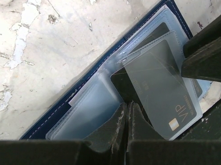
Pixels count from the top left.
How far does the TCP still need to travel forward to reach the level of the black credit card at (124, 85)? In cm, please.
I'd say 1.1 cm.
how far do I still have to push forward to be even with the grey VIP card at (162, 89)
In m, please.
0.020 m along the approach axis.
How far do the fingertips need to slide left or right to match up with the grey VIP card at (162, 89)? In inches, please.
Probably 1.1 in to the right.
